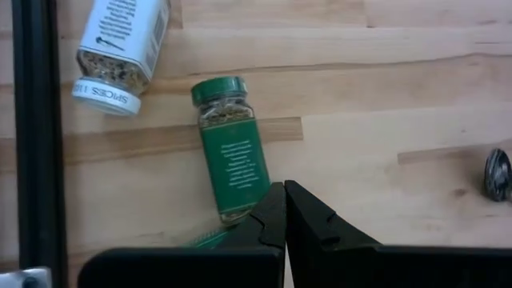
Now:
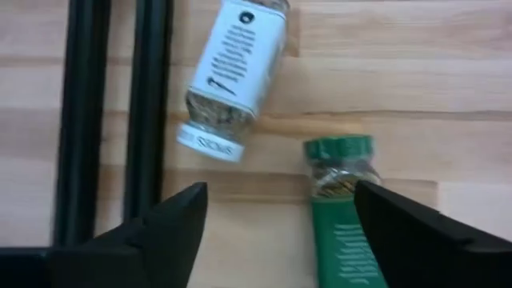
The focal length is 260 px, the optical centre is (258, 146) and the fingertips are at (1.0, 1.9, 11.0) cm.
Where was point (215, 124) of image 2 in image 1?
[109, 79]
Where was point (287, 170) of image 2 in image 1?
[183, 122]
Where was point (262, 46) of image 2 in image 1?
[144, 10]
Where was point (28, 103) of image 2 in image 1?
out of view
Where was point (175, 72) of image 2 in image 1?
[65, 44]
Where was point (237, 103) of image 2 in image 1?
[126, 57]
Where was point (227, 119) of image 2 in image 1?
[120, 75]
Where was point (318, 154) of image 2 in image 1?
[202, 94]
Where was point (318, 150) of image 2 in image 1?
[201, 90]
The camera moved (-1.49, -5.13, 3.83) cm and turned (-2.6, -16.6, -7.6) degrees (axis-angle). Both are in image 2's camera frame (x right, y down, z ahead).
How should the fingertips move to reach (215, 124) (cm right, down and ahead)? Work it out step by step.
Same point in image 1: (109, 79)
Lens distortion: small
Without the rotation = (109, 79) rotated by (2.6, 16.6, 7.6) degrees = (205, 61)
Shift in y = 61 - 124 = -63 px
Pixels from centre = 61 - 146 = -85 px
Depth = (focal length * move down - pixels from centre * move ahead) / shift = (260 * (-5.13) - (-85) * 3.83) / (-63) = (-1333.8 - (-325.55)) / (-63) = -1008.25 / (-63) = 16.0 cm
Right of the camera = (x - centre x) * depth / focal length = (215 - 258) * 16.0 / 260 = -2.6 cm
Down from the camera = (y - centre y) * depth / focal length = (124 - 146) * 16.0 / 260 = -1.4 cm
From the fingertips = (right, down, depth) - fingertips = (-2.6, -1.4, 16.0) - (1.0, 1.9, 11.0) = (-3.6, -3.3, 5.0) cm
Between the fingers? no
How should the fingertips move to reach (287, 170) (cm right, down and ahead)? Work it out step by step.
Same point in image 1: (183, 122)
Lens distortion: small
Without the rotation = (183, 122) rotated by (2.6, 16.6, 7.6) degrees = (264, 107)
Shift in y = 107 - 170 = -63 px
Pixels from centre = 107 - 146 = -39 px
Depth = (focal length * move down - pixels from centre * move ahead) / shift = (260 * (-5.13) - (-39) * 3.83) / (-63) = (-1333.8 - (-149.37)) / (-63) = -1184.43 / (-63) = 18.8 cm
Right of the camera = (x - centre x) * depth / focal length = (287 - 258) * 18.8 / 260 = 2.1 cm
Down from the camera = (y - centre y) * depth / focal length = (170 - 146) * 18.8 / 260 = 1.7 cm
From the fingertips = (right, down, depth) - fingertips = (2.1, 1.7, 18.8) - (1.0, 1.9, 11.0) = (1.1, -0.2, 7.8) cm
Between the fingers? no
